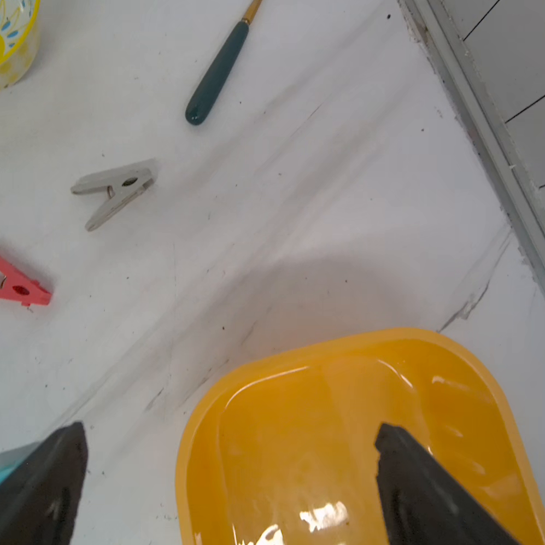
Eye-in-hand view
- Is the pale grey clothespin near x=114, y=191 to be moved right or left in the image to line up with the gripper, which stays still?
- Right
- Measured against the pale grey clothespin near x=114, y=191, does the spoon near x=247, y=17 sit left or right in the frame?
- Right
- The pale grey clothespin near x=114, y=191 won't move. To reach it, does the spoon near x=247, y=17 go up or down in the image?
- Down
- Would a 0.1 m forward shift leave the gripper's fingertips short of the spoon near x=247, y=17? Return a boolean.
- True
